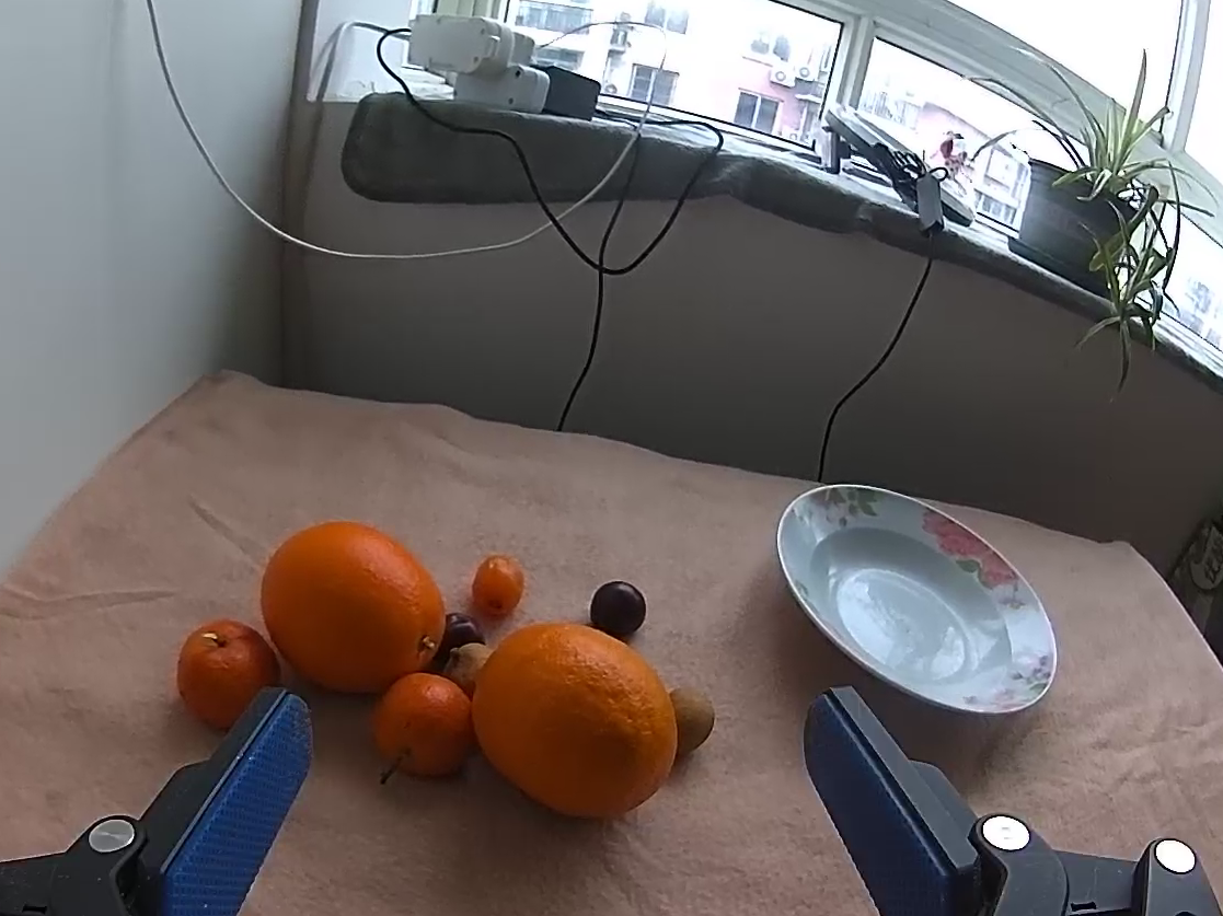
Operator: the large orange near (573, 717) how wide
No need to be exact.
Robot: 3 in
